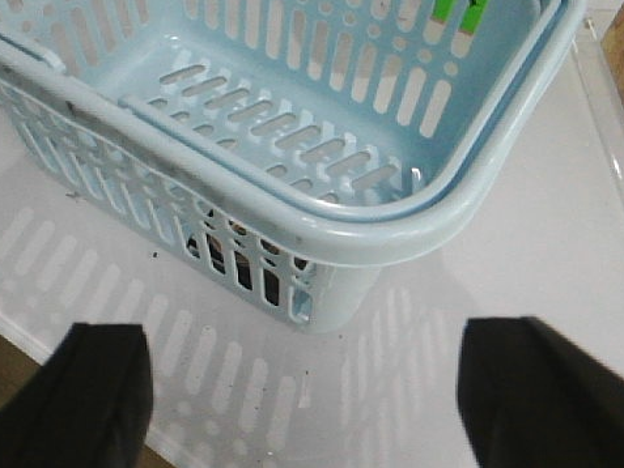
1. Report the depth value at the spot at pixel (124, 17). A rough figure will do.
486 mm
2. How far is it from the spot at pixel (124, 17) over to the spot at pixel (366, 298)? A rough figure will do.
282 mm
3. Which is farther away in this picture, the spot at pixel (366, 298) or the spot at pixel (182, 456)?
The spot at pixel (366, 298)
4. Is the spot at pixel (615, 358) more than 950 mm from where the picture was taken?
No
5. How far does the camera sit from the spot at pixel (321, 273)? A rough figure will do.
310 mm
